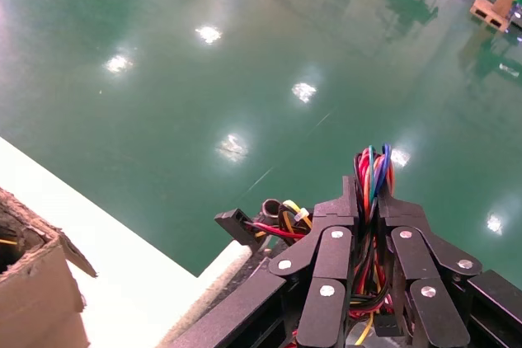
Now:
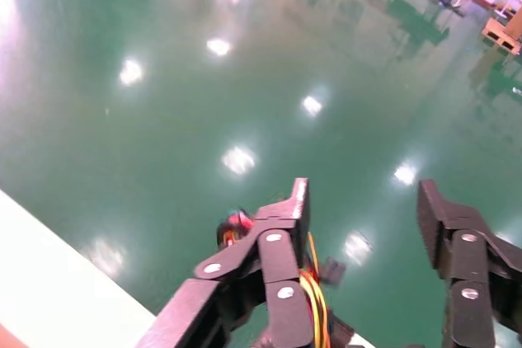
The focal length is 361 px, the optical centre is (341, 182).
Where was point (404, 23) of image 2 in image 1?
[393, 4]
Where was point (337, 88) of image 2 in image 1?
[329, 71]
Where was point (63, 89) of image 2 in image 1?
[58, 75]
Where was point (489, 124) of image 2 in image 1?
[477, 102]
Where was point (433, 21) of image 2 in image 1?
[422, 1]
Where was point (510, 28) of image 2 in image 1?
[498, 5]
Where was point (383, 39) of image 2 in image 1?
[372, 20]
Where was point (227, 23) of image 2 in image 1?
[214, 7]
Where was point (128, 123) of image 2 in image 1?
[123, 106]
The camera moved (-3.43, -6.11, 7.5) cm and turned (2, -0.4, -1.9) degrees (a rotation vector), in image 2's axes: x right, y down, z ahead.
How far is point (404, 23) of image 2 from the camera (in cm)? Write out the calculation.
Same point in image 1: (393, 4)
Lens distortion: small
With the camera's turn undone = (393, 4) rotated by (-2, 0.4, 1.9) degrees = (400, 21)
Parallax in x = 400 - 404 = -4 px, too small to triangulate
Depth ~ 383.1 cm
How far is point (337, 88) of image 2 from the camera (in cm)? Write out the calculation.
Same point in image 1: (329, 71)
Lens distortion: small
With the camera's turn undone = (329, 71) rotated by (-2, 0.4, 1.9) degrees = (335, 84)
Parallax in y = 84 - 88 = -4 px, too small to triangulate
Depth ~ 244.6 cm
